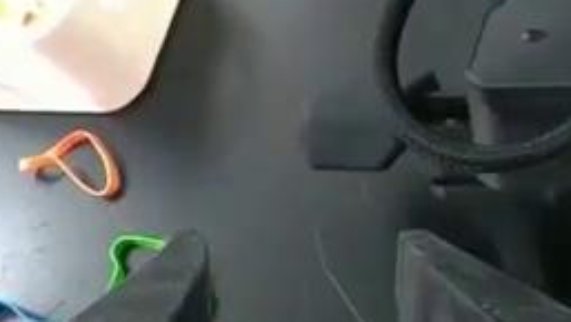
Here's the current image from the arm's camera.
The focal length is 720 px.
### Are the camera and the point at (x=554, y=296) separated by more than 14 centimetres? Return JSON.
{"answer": true}

